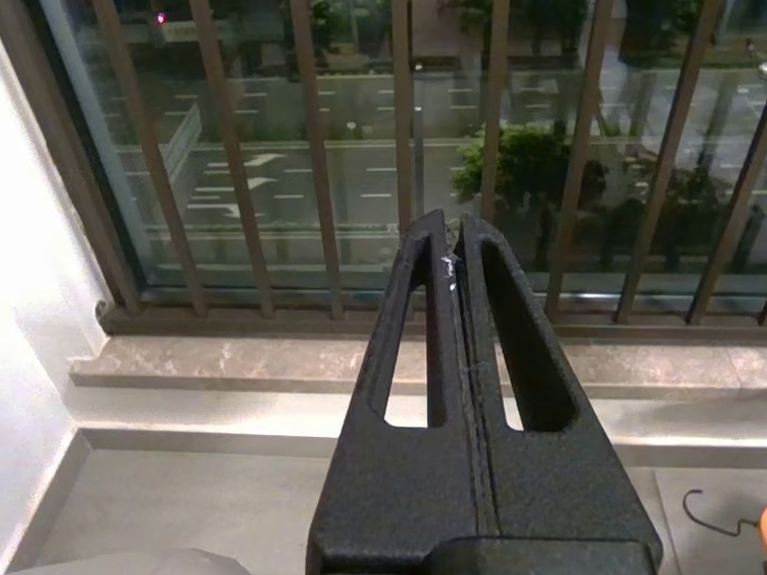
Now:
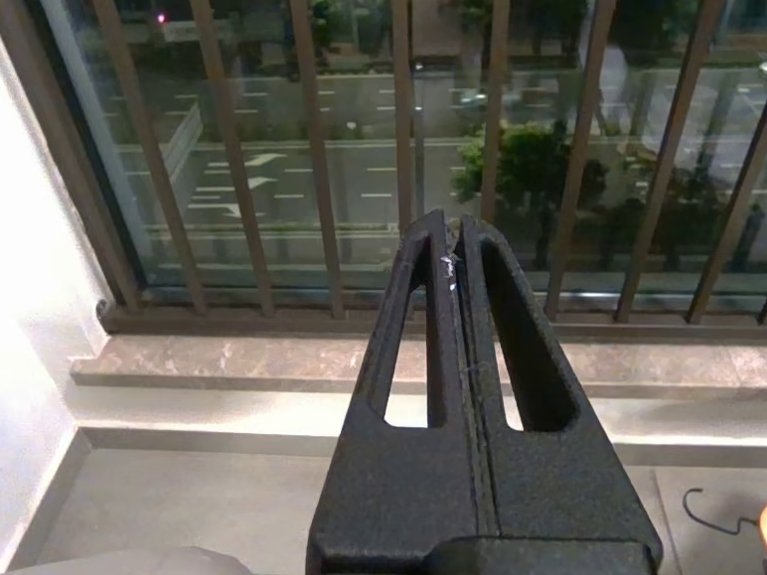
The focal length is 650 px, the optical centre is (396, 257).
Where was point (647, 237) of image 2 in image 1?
[647, 238]
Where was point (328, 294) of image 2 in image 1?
[327, 295]
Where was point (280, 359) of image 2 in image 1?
[279, 360]
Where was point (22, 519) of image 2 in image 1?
[21, 521]
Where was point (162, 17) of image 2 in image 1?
[161, 17]
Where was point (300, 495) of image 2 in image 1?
[300, 495]
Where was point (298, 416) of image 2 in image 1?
[297, 417]
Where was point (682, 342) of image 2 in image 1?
[681, 343]
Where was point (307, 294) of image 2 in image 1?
[307, 295]
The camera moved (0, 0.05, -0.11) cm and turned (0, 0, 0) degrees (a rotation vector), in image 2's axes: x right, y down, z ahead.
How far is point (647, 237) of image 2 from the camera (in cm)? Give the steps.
Match in image 1: (647, 238)
Lens distortion: small
Without the rotation = (647, 238) rotated by (0, 0, 0) degrees = (647, 238)
Parallax in y = 238 - 237 = 1 px, too small to triangulate
Depth by eye ≈ 103.5 cm
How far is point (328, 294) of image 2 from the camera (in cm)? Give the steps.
Match in image 1: (327, 295)
Lens distortion: small
Without the rotation = (327, 295) rotated by (0, 0, 0) degrees = (327, 295)
Parallax in x = 327 - 328 = -1 px, too small to triangulate
Depth by eye ≈ 116.5 cm
